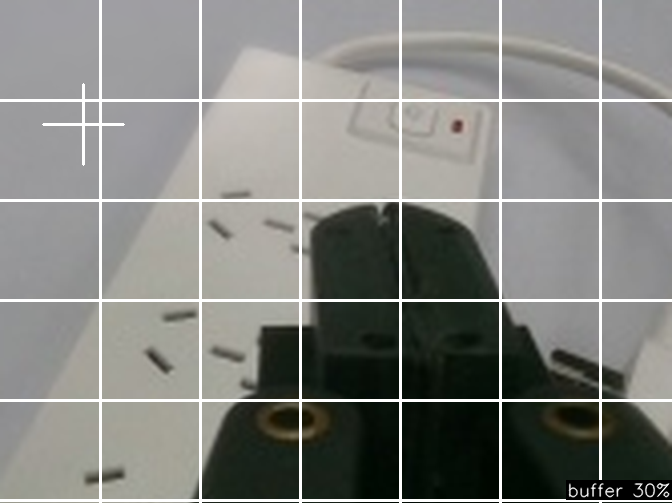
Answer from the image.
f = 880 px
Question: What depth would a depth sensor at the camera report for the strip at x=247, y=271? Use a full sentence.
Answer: The distance between the camera and the strip at x=247, y=271 comes out to 21.8 centimeters.

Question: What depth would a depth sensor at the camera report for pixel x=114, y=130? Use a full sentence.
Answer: The camera is separated from pixel x=114, y=130 by 28.3 centimeters.

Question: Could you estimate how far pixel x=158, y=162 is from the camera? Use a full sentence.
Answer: From the viewpoint of this photo, pixel x=158, y=162 is 27.6 centimeters away.

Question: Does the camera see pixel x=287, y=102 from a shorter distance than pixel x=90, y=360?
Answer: No

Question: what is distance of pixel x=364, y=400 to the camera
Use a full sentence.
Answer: The distance from the camera to pixel x=364, y=400 is 8.1 centimeters.

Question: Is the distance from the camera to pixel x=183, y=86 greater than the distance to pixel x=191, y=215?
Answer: Yes

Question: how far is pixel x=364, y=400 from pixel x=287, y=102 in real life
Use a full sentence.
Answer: The distance from pixel x=287, y=102 to pixel x=364, y=400 is 19.4 centimeters.

